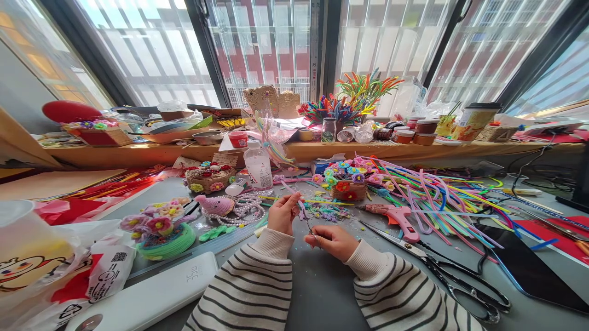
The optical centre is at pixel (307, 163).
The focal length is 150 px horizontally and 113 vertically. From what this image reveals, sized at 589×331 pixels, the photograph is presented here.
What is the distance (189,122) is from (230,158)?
294mm

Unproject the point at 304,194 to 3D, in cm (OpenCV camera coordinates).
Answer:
(-0.8, 13.1, 45.8)

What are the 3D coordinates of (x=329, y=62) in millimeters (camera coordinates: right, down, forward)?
(134, -796, 866)

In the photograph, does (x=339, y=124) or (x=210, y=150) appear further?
(x=339, y=124)

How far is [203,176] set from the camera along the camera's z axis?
0.42m

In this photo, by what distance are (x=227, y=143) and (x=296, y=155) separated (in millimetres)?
254

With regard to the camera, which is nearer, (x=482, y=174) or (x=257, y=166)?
(x=257, y=166)

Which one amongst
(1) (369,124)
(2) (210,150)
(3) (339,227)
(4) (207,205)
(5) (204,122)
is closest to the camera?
(3) (339,227)

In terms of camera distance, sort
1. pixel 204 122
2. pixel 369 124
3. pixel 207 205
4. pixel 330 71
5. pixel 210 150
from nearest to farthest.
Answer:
pixel 207 205 → pixel 210 150 → pixel 204 122 → pixel 369 124 → pixel 330 71

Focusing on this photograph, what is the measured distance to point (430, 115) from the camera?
960mm

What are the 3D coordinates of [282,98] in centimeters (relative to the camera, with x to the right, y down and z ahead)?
(-17.6, -60.2, 102.1)

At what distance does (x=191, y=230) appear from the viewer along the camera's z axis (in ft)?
0.96

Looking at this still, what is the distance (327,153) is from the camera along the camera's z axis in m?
0.55

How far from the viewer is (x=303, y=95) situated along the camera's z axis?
1.04 m

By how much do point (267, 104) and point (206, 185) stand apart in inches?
34.75

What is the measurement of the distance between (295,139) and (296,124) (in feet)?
0.95

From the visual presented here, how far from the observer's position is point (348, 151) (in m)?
0.56

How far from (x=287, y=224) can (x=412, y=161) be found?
0.64 meters

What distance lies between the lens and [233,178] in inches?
18.68

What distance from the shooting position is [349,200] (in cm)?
41.8

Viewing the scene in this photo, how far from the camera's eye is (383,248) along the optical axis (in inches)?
11.28

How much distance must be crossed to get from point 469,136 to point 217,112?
121.3cm

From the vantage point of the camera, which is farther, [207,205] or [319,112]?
[319,112]
